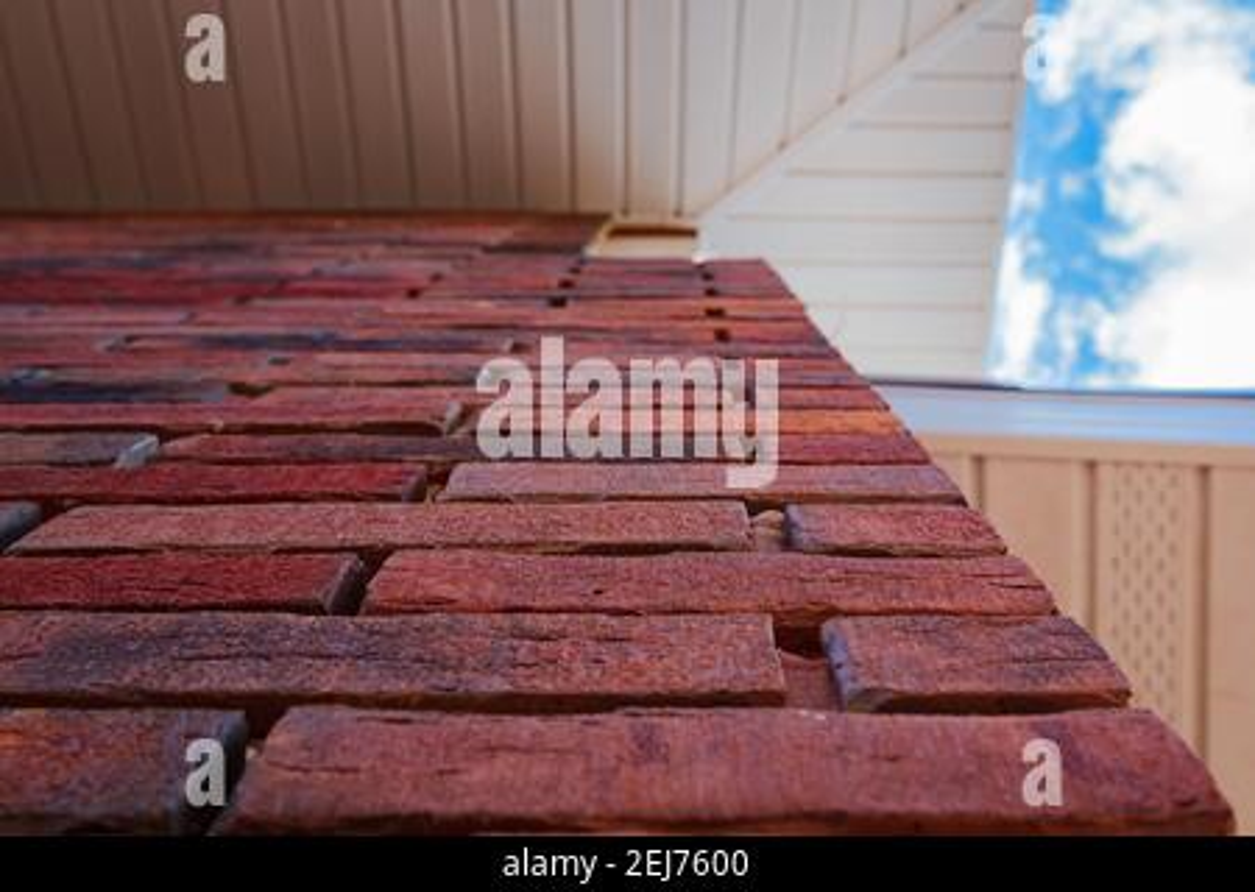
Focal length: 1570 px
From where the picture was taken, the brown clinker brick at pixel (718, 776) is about 351 mm away.
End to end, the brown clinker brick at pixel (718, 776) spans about 215 mm.
